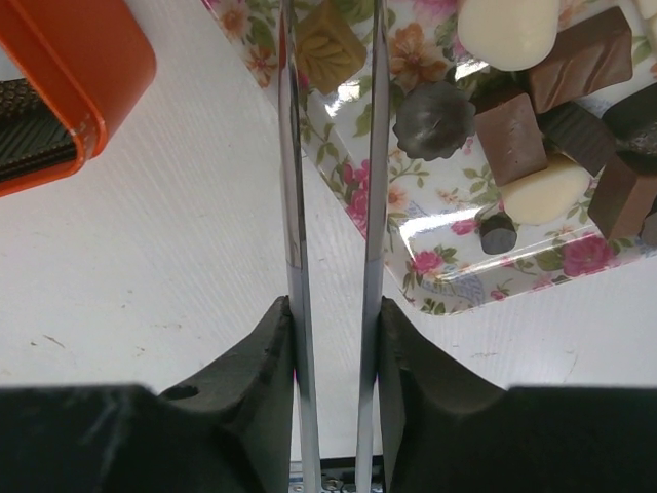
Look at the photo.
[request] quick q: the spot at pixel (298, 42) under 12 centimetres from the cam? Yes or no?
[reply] no
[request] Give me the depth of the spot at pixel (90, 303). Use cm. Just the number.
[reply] 27.2
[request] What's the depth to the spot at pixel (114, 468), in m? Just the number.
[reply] 0.032
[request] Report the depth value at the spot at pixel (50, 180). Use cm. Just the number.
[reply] 13.3
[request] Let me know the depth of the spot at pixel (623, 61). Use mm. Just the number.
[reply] 144
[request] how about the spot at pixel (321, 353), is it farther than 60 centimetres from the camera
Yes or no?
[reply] no
